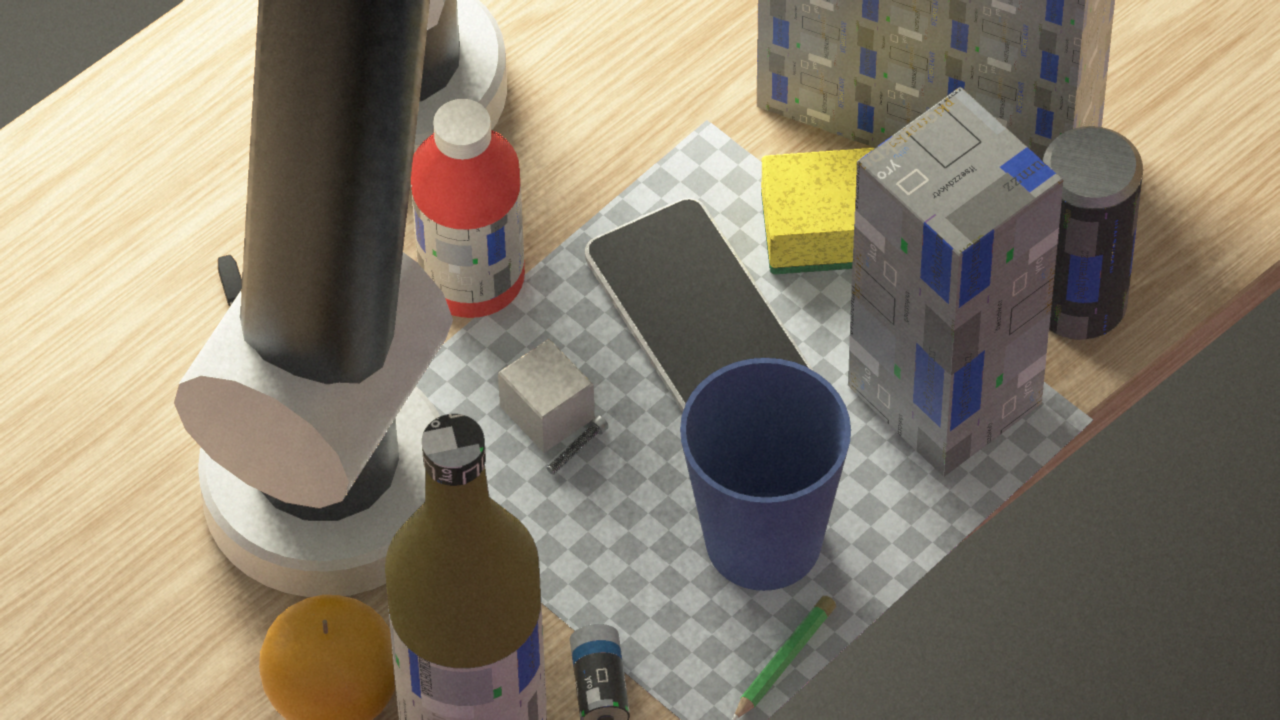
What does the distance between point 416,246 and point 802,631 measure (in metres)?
0.308

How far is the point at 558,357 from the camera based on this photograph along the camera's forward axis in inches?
115.12

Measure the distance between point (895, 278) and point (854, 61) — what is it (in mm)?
201

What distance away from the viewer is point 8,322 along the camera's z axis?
298.4 cm

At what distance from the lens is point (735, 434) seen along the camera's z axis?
2.871 meters

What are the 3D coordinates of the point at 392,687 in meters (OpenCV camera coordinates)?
(-0.128, 0.169, 2.816)

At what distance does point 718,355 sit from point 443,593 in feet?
1.174

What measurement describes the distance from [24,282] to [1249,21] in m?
0.705

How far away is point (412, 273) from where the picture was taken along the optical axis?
110.01 inches

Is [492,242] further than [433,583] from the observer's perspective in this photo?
Yes

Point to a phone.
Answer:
(687,296)

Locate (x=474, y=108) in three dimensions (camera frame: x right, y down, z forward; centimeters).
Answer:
(-8.7, -13.3, 288.2)

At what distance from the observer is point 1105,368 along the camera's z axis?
9.712 ft

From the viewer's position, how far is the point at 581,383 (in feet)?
9.563

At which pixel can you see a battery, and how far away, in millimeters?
(599, 673), 2828 millimeters

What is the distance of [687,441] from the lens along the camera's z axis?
2810 mm

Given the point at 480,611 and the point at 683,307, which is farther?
the point at 683,307

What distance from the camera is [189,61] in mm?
3079
